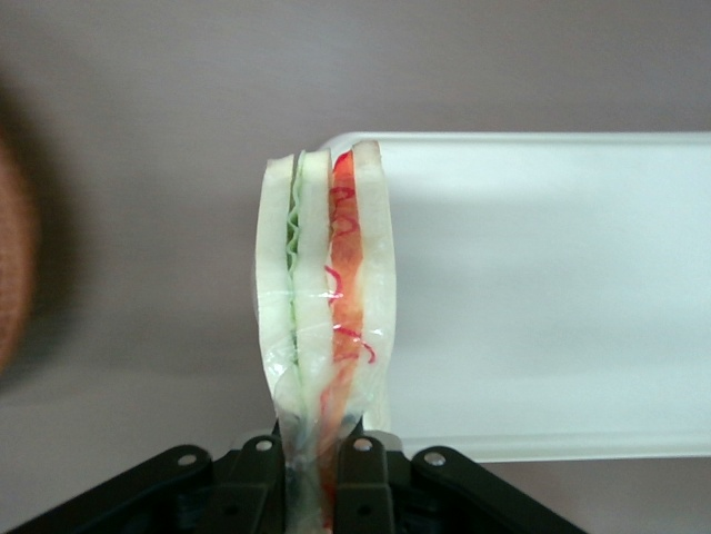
If you measured straight from pixel (544, 89) to pixel (658, 68) with a ruler, what would you get (metres)? Number only.
Answer: 0.074
How far from the camera would you say pixel (658, 68) is (metres)? Number only.
Answer: 0.280
Between pixel (74, 312) and pixel (468, 72), how far is it (metres)? Number only.
Answer: 0.326
Depth of pixel (421, 254) from the viewer (metres)? Number only.
Answer: 0.314
Quick one: depth of pixel (661, 87) (metres)? Number only.
Answer: 0.284
What's the camera depth reading for pixel (220, 53) (metres)? Number only.
Answer: 0.269
